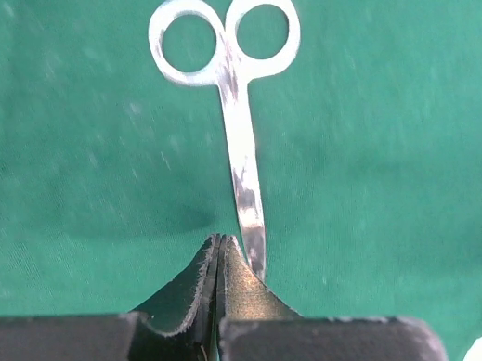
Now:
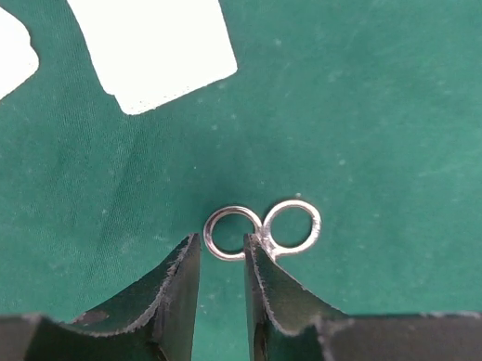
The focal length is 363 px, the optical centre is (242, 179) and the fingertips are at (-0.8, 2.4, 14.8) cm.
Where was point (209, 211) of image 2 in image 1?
[153, 3]
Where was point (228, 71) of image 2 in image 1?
out of view
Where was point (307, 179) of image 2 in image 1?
out of view
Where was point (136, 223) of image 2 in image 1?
[57, 30]
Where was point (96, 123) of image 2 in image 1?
out of view
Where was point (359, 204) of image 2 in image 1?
out of view
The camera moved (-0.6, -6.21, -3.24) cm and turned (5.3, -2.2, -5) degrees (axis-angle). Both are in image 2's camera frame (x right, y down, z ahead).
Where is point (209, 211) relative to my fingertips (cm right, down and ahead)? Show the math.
Match in image 1: (153, 3)
Lens distortion: small
With the camera's turn undone = (153, 3) rotated by (-5.3, 2.2, 5) degrees = (184, 38)
Shift in y = 38 − 211 = -173 px
Pixels from centre = 38 − 179 = -141 px
Depth = (focal length × move down − pixels from centre × move ahead) / shift = (363 × (-6.21) − (-141) × (-3.24)) / (-173) = (-2254.23 − 456.84) / (-173) = -2711.07 / (-173) = 15.7 cm
Right of the camera = (x − centre x) × depth / focal length = (209 − 242) × 15.7 / 363 = -1.4 cm
Down from the camera = (y − centre y) × depth / focal length = (211 − 179) × 15.7 / 363 = 1.4 cm
From the fingertips = (right, down, depth) − fingertips = (-1.4, 1.4, 15.7) − (-0.8, 2.4, 14.8) = (-0.6, -1.0, 0.9) cm
Would closing now pinch that exact spot? maybe
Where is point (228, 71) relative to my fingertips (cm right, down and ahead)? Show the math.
Match in image 1: out of view, so can't triangulate
Depth by eye ≈ 13.7 cm
Right of the camera = (x − centre x) × depth / focal length = (228 − 242) × 13.7 / 363 = -0.5 cm
Down from the camera = (y − centre y) × depth / focal length = (71 − 179) × 13.7 / 363 = -4.1 cm
From the fingertips = (right, down, depth) − fingertips = (-0.5, -4.1, 13.7) − (-0.8, 2.4, 14.8) = (0.3, -6.5, -1.1) cm
Would closing now pinch that exact spot? no
